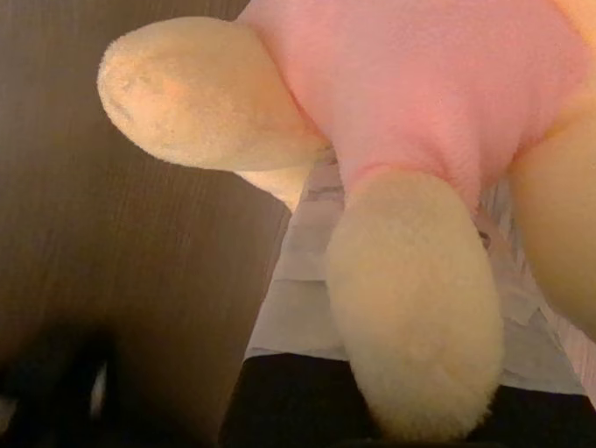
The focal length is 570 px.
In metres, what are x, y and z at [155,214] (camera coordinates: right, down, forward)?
(-0.157, -0.011, 0.636)

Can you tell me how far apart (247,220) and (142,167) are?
0.423 ft

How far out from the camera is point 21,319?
2.321ft

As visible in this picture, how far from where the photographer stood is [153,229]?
641mm

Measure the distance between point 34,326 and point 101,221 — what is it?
16.7 cm

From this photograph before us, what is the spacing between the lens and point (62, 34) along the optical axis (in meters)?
0.60

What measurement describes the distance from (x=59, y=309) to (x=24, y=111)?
23.4 centimetres

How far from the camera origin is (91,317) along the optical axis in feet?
2.25

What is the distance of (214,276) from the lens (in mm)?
642

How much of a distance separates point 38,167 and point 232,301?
265mm

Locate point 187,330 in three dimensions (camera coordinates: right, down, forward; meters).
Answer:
(-0.127, 0.123, 0.667)

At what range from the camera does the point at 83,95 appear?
615mm

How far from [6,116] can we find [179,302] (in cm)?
28.3

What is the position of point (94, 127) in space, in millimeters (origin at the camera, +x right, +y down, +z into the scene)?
(-221, -105, 622)

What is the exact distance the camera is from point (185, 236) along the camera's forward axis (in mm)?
636

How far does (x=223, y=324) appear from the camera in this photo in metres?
0.66

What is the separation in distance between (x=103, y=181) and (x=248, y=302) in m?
0.21

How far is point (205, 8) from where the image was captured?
1.851ft
